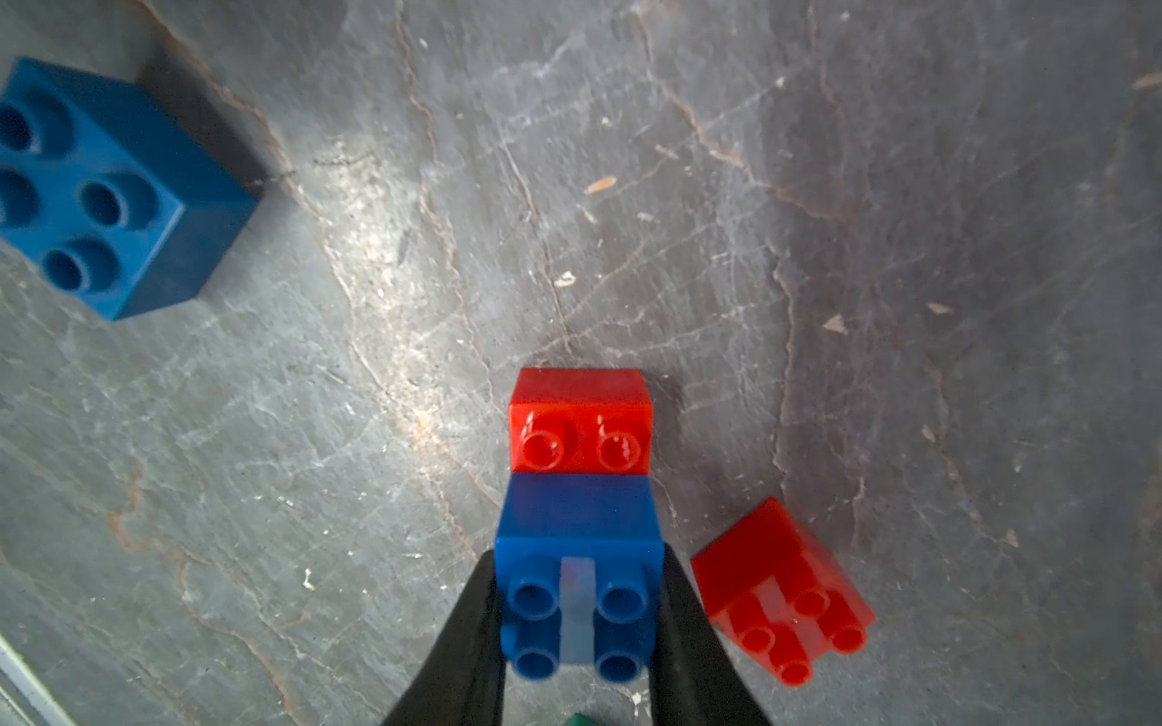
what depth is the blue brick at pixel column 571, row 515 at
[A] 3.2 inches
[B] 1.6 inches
A
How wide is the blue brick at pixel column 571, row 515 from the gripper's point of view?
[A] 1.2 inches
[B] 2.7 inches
A
